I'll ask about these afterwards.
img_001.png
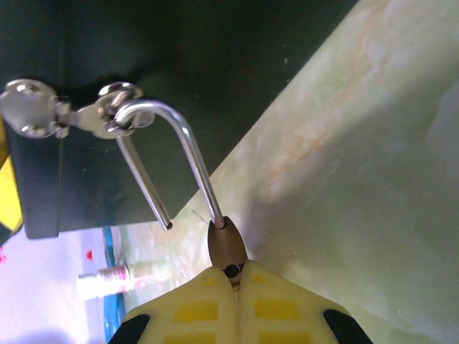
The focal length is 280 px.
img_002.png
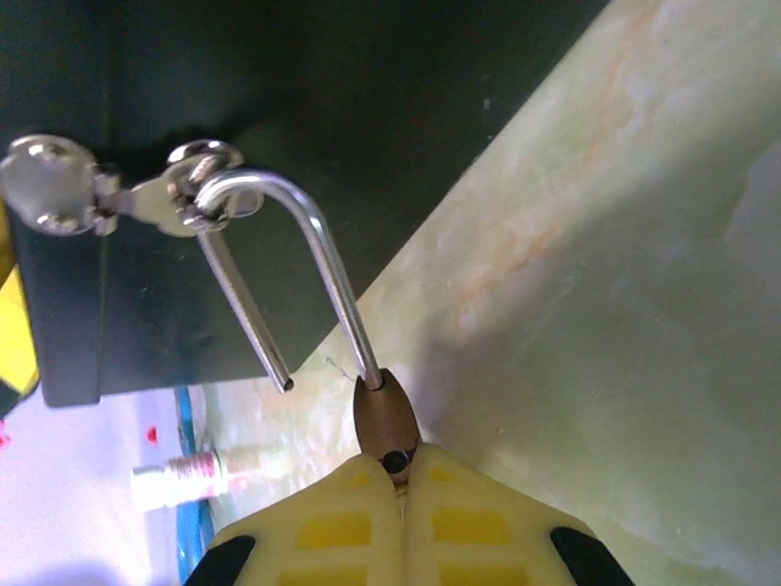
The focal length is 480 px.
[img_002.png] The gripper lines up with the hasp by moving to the left.
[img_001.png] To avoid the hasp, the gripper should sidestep right.
